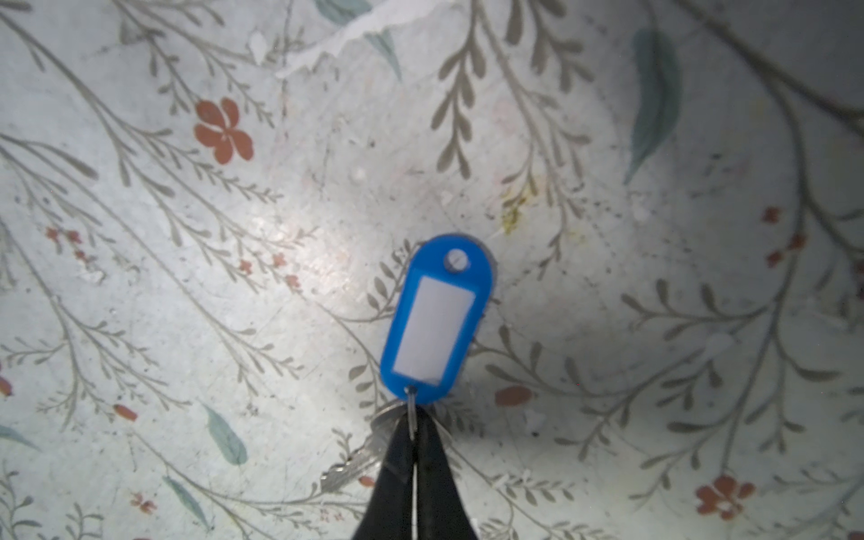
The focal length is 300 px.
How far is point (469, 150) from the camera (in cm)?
7.0
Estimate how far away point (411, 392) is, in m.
0.09
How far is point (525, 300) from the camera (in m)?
0.08
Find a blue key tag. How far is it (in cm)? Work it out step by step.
Position in the image: (448, 280)
Edge pixels: (416, 389), (462, 236)
Size in pixels = √((462 - 416)² + (389 - 236)²) = 160 px
Physical size ≈ 4.5 cm
Distance from the camera = focal length · physical size / size in pixels = 300 · 4.5 / 160 = 8.4 cm
